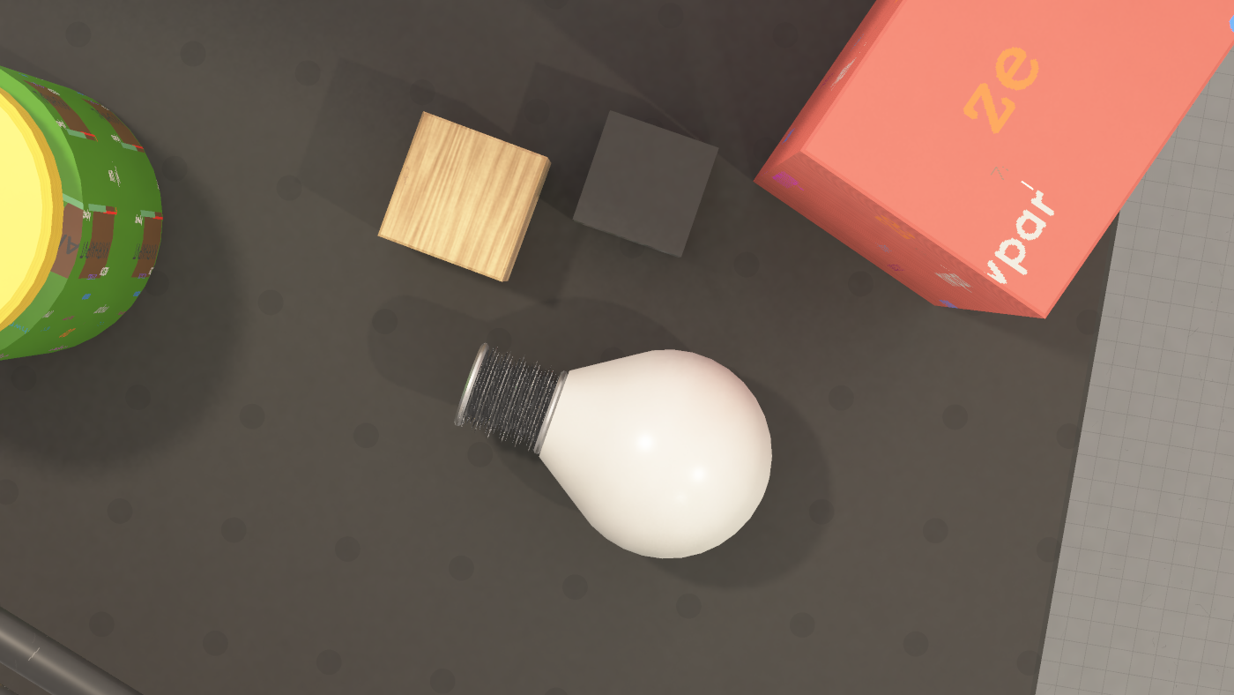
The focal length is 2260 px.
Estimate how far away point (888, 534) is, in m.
0.68
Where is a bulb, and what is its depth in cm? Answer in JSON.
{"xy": [636, 443], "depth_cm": 61.6}
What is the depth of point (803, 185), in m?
0.57
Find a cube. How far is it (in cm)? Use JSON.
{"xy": [645, 183], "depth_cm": 63.8}
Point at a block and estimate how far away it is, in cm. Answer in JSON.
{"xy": [464, 197], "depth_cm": 63.4}
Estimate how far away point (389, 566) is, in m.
0.68
